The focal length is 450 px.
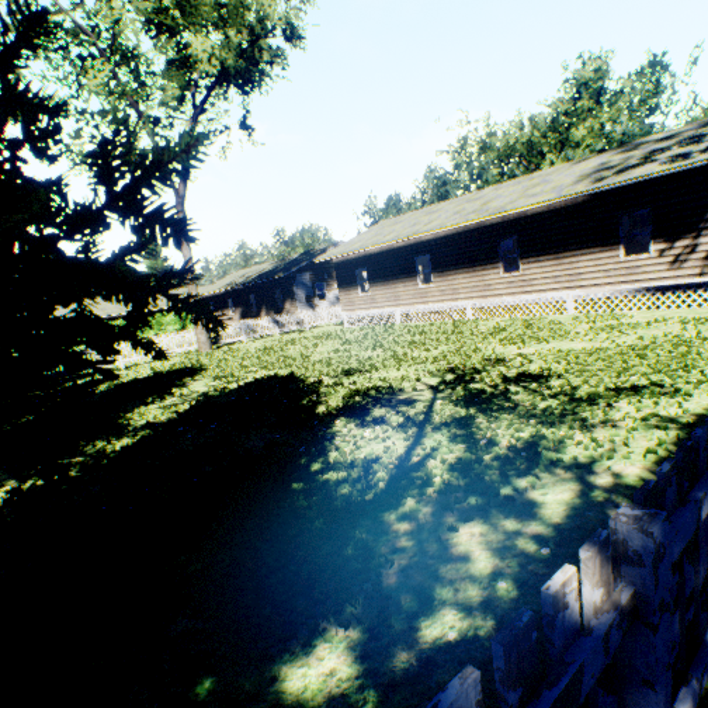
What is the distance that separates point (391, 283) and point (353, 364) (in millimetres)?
12565

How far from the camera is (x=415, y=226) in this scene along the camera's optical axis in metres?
23.7

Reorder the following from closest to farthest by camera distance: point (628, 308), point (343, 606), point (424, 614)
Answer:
point (424, 614) → point (343, 606) → point (628, 308)

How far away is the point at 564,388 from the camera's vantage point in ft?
25.8

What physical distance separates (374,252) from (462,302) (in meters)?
6.80

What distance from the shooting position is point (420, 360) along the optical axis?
12814 mm

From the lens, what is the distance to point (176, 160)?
1.60 metres

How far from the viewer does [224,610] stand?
3.30 m

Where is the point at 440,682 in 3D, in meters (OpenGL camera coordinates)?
(0.49, -1.85, -2.41)

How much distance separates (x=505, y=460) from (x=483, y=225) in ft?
55.5

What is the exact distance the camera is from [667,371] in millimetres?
7775

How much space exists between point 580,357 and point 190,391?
10.7 m

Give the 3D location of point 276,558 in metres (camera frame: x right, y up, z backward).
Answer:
(-0.68, -1.78, -3.86)

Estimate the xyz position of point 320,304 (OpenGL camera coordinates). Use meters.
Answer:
(-2.75, 4.16, -38.42)

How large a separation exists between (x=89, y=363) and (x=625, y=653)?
2657mm

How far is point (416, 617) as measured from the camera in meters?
2.94

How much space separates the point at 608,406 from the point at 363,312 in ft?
71.7

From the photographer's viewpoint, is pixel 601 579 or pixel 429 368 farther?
pixel 429 368

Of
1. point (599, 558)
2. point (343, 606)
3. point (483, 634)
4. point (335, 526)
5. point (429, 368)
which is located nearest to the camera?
point (599, 558)

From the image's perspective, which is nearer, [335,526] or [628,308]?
[335,526]

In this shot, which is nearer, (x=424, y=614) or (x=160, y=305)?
(x=424, y=614)

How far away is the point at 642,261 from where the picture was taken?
15383 millimetres

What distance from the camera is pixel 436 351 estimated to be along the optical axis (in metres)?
14.2
